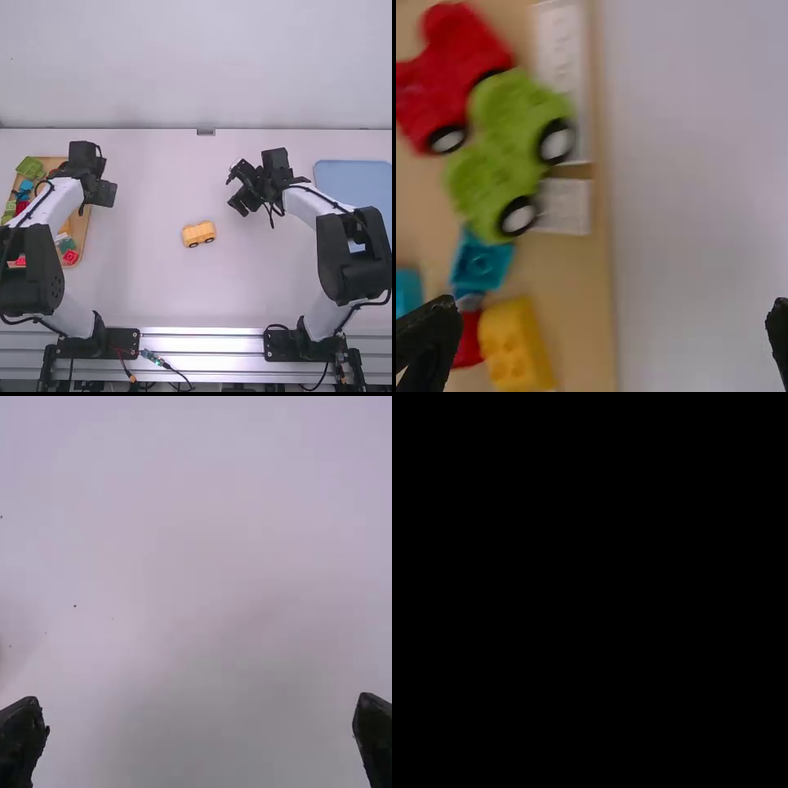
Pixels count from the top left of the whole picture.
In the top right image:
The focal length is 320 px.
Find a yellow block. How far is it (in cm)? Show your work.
Pixel: (515, 346)
Endpoints: (483, 358), (543, 339)
Span in the image = √((543 − 483)² + (358 − 339)²) = 63 px
Real span ≈ 3.9 cm
Depth = focal length × real span ÷ span in the image = 320 × 3.9 ÷ 63 = 19.8 cm
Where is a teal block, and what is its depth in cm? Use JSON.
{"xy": [480, 260], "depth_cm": 20.3}
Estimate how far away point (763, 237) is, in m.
0.170
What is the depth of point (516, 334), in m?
0.197
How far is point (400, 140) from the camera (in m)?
0.241
